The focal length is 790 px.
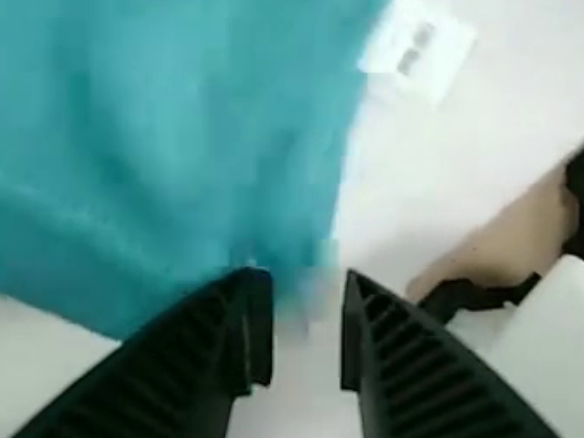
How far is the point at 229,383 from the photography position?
12.0 centimetres

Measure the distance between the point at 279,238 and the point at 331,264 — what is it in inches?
0.79

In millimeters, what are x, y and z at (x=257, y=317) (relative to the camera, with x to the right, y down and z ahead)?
(-6, 16, 130)

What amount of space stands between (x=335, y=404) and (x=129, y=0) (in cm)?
13.3

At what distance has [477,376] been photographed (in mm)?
105

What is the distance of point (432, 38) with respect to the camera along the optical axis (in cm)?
15.0

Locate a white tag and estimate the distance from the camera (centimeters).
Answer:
[416,47], 15.0 centimeters

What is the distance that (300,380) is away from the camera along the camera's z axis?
0.205 meters

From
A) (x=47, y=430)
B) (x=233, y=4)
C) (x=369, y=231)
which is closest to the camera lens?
(x=47, y=430)

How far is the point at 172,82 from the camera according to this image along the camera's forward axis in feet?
0.437

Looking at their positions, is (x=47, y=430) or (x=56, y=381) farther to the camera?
(x=56, y=381)

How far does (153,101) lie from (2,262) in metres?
0.042

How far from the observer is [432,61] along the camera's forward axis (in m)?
0.154

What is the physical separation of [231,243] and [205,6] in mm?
49

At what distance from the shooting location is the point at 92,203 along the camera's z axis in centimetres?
14.4

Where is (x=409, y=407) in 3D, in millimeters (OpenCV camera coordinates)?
(15, 23, 99)

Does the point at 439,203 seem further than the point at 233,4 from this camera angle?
Yes

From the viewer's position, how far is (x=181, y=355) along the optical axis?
0.113m
